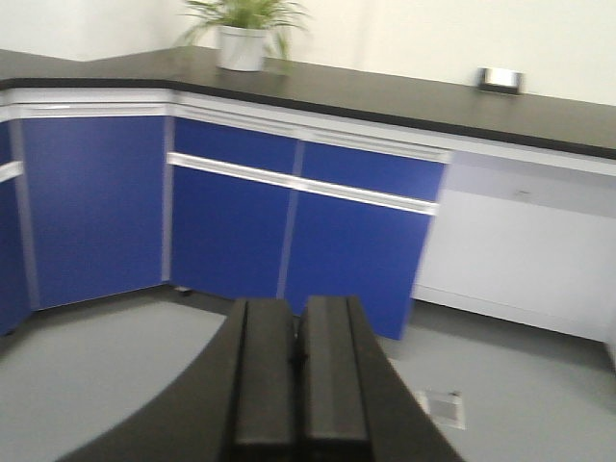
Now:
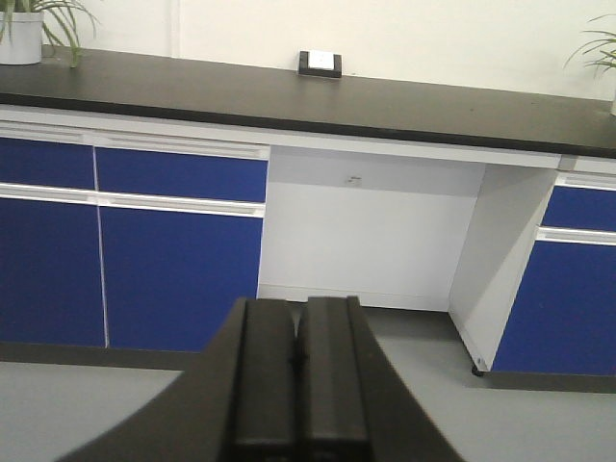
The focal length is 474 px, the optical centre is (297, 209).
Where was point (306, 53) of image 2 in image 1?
[488, 70]
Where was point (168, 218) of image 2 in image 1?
[350, 207]
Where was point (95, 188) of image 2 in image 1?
[296, 174]
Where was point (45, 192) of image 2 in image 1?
[257, 174]
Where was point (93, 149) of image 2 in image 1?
[298, 142]
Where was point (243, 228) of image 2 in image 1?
[412, 223]
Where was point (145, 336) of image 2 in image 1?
hidden
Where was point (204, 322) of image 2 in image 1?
[365, 304]
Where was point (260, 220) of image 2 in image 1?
[429, 218]
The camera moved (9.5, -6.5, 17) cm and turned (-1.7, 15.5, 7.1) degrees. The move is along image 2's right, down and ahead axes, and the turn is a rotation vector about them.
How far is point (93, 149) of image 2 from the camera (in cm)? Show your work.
In image 1: (298, 142)
Lens distortion: small
Corrected for the turn = (298, 142) rotated by (1.7, -15.5, -7.1) degrees = (157, 133)
Shift in x = 157 - 93 = 64 px
Pixels from centre = 157 - 297 = -140 px
Depth = (focal length * move right - pixels from centre * move ahead) / shift = (474 * 9.5 - (-140) * 17) / 64 = (4503 - (-2380)) / 64 = 6883 / 64 = 107.5 cm
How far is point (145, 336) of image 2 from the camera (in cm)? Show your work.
In image 1: hidden, so can't triangulate
Depth by eye ~ 128.9 cm
